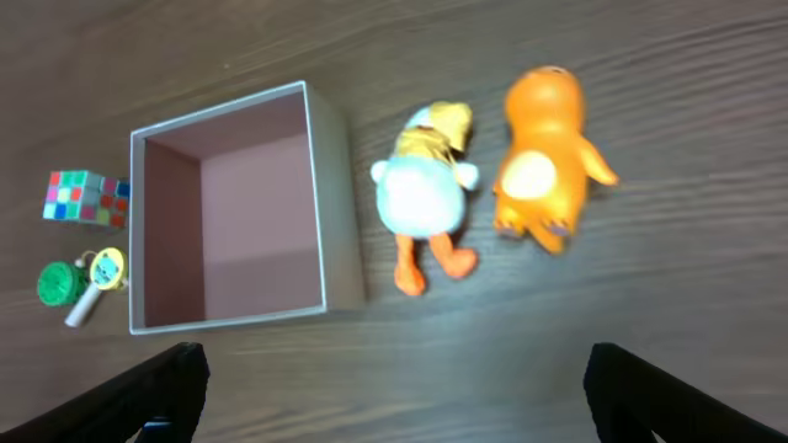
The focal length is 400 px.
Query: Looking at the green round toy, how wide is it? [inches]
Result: About 2.2 inches.
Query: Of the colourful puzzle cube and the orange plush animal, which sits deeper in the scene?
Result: The colourful puzzle cube is further away.
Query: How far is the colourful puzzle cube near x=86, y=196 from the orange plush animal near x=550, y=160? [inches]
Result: That's roughly 19.0 inches.
